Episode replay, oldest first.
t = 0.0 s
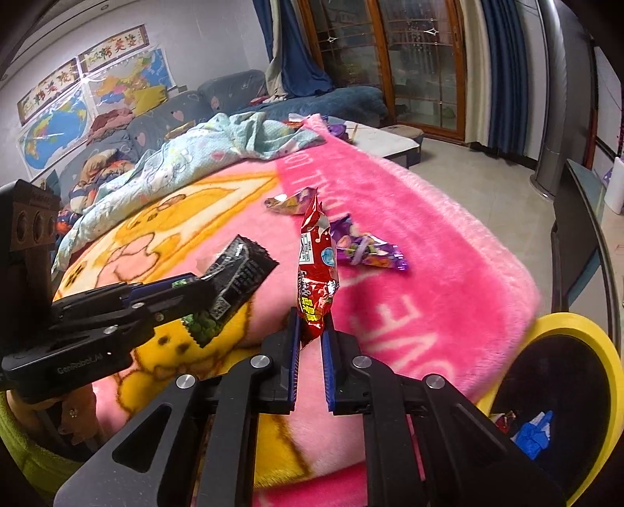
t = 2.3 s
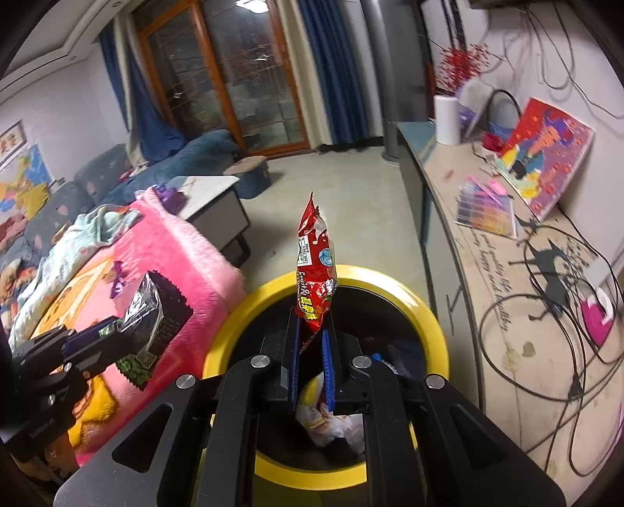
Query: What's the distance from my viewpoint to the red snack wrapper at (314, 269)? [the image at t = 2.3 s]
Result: 132 mm
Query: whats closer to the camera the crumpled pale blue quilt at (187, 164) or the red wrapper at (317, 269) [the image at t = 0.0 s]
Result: the red wrapper
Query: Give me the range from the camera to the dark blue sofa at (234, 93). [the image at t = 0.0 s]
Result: 2272 mm
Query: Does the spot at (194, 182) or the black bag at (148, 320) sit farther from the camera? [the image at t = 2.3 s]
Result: the spot at (194, 182)
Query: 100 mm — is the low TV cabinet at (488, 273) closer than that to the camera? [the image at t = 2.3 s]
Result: no
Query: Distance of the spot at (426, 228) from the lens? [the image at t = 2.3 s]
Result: 708 mm
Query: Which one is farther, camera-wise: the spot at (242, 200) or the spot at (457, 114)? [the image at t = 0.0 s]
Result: the spot at (457, 114)
